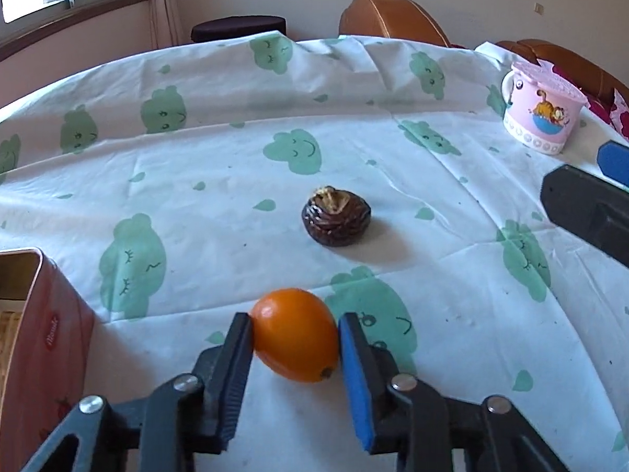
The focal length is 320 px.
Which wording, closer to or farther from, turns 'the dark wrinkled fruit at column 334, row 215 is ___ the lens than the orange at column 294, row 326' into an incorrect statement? closer to
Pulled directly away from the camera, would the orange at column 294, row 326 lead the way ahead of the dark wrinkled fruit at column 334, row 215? no
